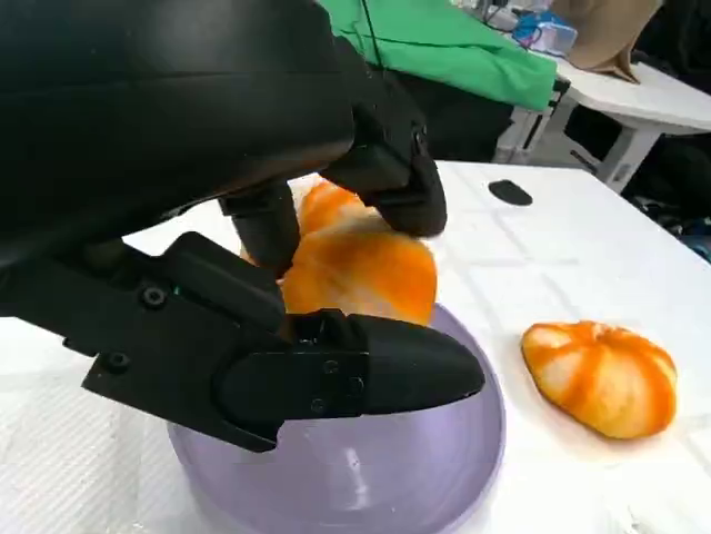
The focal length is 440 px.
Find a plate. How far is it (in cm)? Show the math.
Pixel: (367, 480)
Endpoints: (225, 516), (500, 392)
Span in the image = √((500 - 225)² + (516 - 392)²) = 302 px
Actual span ≈ 17.0 cm
Depth = focal length · actual span / span in the image = 440 · 17.0 / 302 = 24.8 cm
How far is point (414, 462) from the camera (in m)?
0.250
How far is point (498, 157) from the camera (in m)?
0.818
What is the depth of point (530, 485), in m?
0.256
